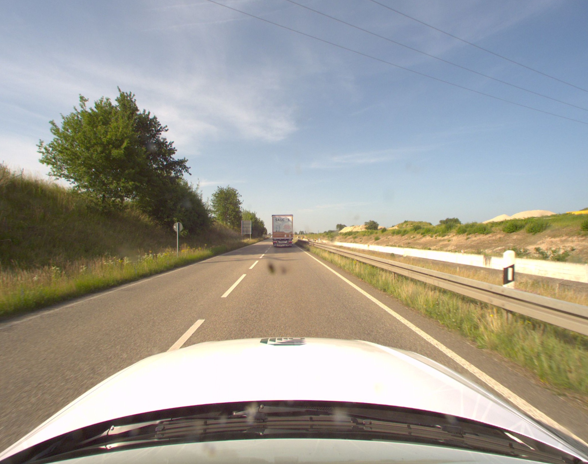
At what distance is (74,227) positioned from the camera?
13.8m

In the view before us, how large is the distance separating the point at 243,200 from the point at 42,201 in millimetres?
55047

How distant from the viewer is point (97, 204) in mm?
18182

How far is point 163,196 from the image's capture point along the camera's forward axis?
28.0 meters

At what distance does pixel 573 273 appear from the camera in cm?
3100

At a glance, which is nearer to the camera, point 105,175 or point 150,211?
point 105,175

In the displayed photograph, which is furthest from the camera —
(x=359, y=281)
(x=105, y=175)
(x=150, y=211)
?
(x=150, y=211)

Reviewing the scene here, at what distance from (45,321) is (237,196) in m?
64.8

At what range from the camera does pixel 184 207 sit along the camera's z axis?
29.8 metres

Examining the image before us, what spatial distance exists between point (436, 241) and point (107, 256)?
81332 millimetres

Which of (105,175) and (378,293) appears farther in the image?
(105,175)

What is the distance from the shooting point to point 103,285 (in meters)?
8.21

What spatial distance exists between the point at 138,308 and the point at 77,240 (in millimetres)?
10235

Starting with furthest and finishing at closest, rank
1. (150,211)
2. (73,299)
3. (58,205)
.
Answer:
1. (150,211)
2. (58,205)
3. (73,299)

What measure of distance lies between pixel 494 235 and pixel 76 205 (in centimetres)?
7330

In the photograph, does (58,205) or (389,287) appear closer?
(389,287)

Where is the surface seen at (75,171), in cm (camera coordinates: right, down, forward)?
(-1612, -442, 1920)

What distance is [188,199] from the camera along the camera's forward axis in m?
30.2

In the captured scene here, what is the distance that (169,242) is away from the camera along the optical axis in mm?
23153

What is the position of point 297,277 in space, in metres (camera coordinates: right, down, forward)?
(0.10, 1.63, 9.81)

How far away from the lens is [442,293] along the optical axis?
6673 mm

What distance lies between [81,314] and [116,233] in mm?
14471

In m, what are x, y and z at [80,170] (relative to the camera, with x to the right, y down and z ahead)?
(-14.31, -4.03, 17.50)
